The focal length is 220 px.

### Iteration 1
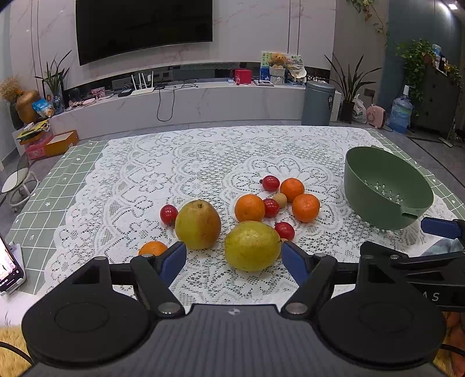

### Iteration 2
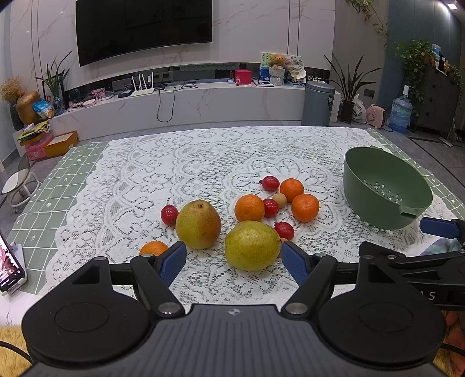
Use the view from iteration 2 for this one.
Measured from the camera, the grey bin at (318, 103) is one thousand five hundred fifty-eight millimetres away.
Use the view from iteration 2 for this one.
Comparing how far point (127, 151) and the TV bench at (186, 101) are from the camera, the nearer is point (127, 151).
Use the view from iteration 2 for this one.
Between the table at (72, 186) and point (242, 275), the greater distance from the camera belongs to the table at (72, 186).
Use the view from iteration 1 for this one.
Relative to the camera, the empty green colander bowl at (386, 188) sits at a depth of four hundred three millimetres.
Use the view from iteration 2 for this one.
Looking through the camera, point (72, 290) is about fifty-seven millimetres away.
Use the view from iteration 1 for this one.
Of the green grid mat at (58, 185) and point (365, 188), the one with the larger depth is the green grid mat at (58, 185).
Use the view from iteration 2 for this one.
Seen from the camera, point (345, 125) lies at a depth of one thousand nine hundred millimetres.
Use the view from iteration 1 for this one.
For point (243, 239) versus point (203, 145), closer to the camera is point (243, 239).
